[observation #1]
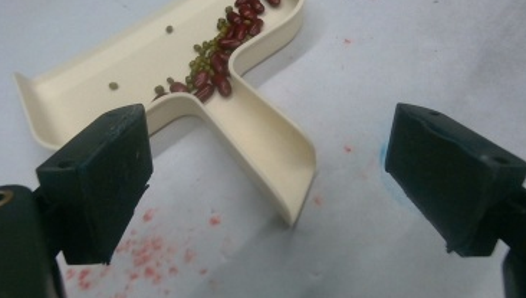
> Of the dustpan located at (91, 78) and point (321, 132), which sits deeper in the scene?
the dustpan located at (91, 78)
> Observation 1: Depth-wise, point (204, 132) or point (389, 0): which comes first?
Point (204, 132), by the look of it.
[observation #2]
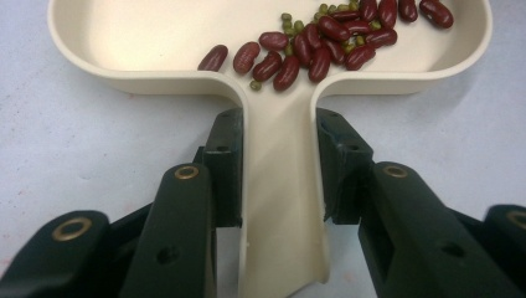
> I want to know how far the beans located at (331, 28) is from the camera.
Maybe 108 millimetres.
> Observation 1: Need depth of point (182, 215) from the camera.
Its depth is about 142 millimetres.
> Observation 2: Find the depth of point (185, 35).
Somewhere near 112 millimetres.
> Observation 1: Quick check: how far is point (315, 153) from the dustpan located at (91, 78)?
Around 156 millimetres, point to point.
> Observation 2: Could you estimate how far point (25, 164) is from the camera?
Somewhere near 105 millimetres.
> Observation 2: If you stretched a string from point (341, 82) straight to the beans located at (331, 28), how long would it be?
Looks like 27 millimetres.
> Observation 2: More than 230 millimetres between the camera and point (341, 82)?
No
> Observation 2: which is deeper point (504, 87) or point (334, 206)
Point (504, 87), by depth.
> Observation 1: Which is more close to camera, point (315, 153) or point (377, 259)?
point (377, 259)
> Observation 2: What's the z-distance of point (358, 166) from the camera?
About 74 millimetres.
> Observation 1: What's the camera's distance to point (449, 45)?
Point (449, 45) sits about 169 millimetres away.
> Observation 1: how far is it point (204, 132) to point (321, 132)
Around 60 millimetres.
